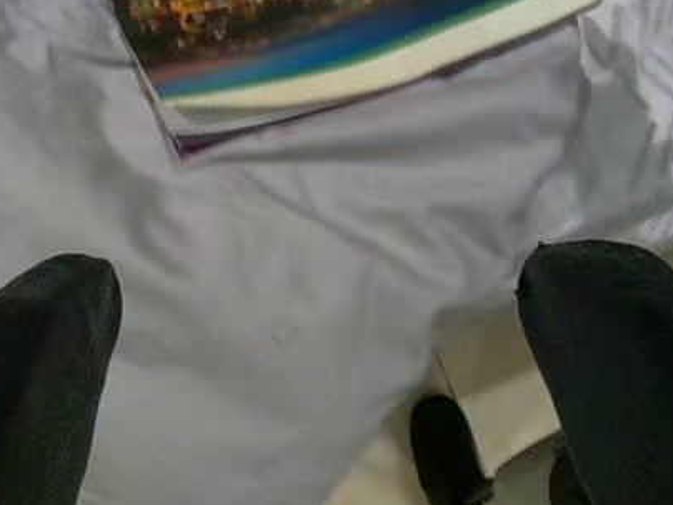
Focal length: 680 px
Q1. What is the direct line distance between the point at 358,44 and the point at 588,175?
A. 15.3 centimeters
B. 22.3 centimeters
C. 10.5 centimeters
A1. A

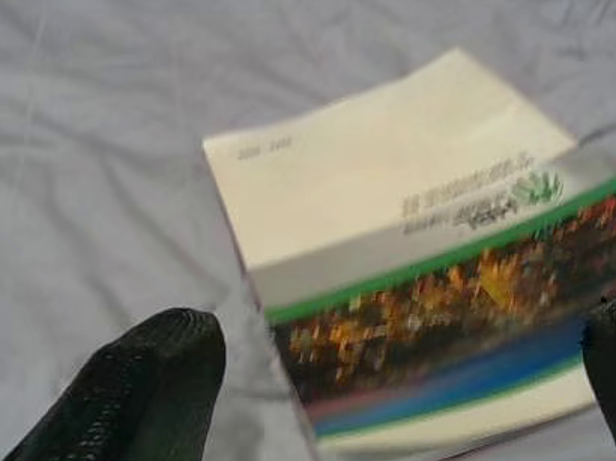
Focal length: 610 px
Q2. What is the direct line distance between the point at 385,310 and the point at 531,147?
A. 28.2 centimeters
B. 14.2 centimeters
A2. B

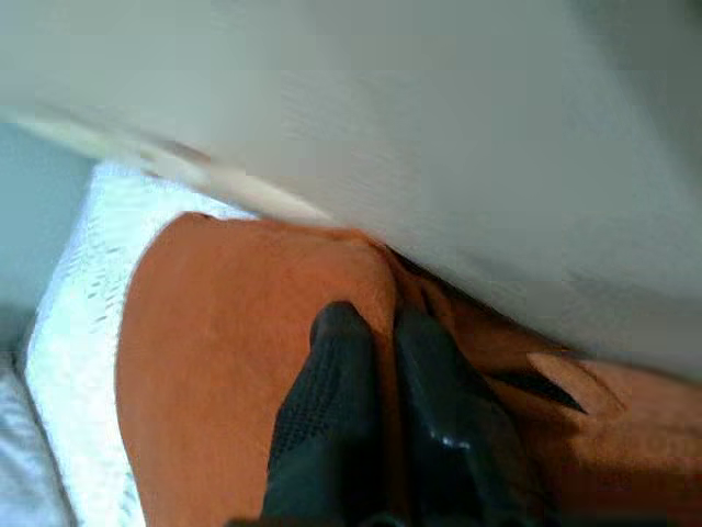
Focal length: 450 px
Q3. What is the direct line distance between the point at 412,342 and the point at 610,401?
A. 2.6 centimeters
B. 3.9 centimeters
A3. B

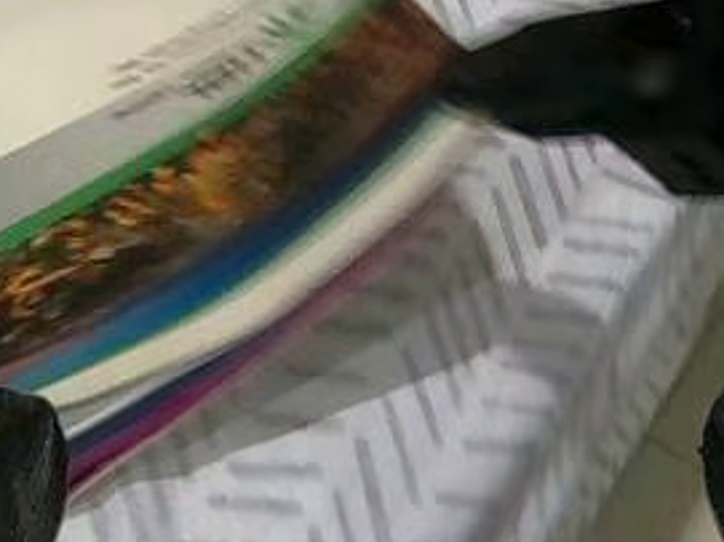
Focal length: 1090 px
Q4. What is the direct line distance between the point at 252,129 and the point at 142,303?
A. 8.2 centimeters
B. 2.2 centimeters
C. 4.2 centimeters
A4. A

